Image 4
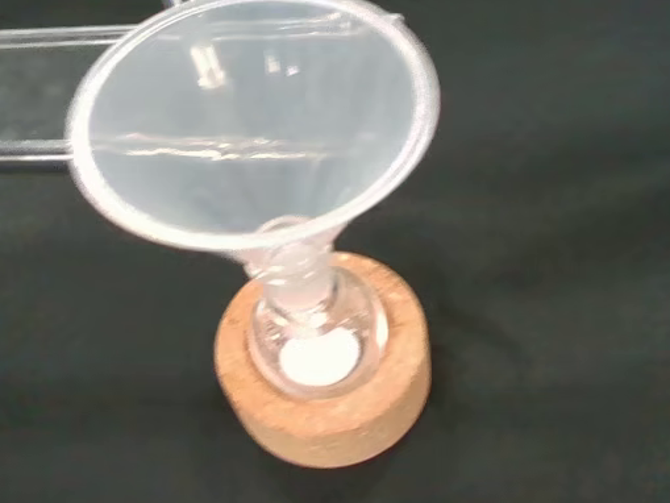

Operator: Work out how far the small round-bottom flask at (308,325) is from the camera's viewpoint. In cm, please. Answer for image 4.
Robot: About 27.0 cm
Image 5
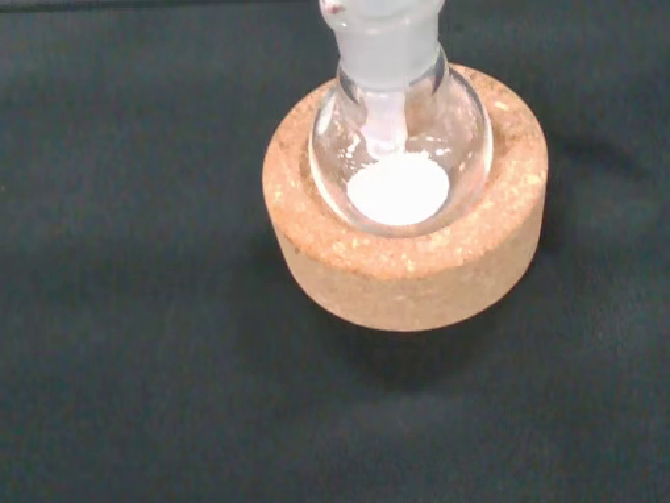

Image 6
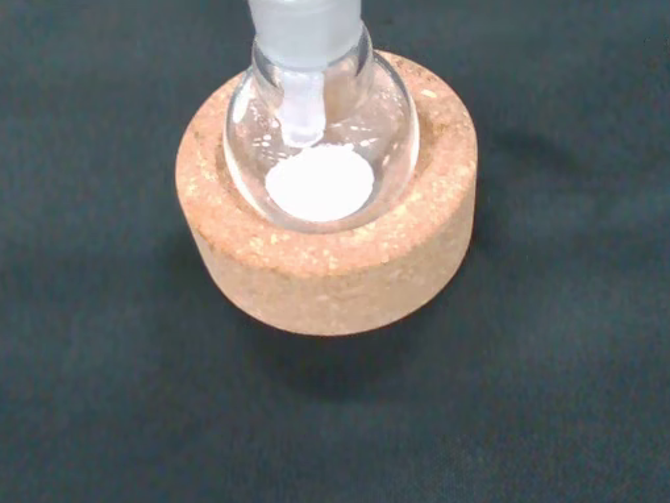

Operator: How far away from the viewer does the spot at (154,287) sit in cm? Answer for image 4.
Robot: About 34.9 cm
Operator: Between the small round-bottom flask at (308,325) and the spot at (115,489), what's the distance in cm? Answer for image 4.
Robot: About 9.9 cm
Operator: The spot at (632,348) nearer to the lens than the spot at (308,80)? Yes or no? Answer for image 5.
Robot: Yes
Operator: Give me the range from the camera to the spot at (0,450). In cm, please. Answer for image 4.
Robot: About 31.2 cm
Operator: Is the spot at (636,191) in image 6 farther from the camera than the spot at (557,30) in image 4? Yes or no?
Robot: No
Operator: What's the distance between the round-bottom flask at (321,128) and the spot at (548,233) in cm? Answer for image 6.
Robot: About 7.3 cm
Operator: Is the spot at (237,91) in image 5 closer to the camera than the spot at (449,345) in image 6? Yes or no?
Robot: No
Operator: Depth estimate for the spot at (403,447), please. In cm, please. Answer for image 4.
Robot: About 29.3 cm
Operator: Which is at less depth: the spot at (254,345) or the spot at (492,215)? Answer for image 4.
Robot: The spot at (254,345)
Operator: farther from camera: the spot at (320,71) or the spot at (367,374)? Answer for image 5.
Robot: The spot at (320,71)
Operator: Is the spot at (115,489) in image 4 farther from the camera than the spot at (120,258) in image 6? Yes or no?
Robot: Yes
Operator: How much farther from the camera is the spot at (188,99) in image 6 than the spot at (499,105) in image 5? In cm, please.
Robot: 3.6 cm
